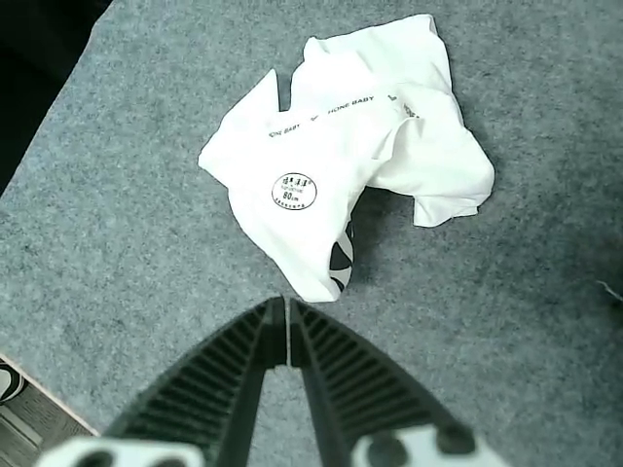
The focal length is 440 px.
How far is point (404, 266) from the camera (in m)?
0.30
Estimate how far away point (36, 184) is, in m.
0.38
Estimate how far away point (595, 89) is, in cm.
28.9
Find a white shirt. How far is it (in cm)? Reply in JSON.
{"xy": [341, 166], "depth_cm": 24.4}
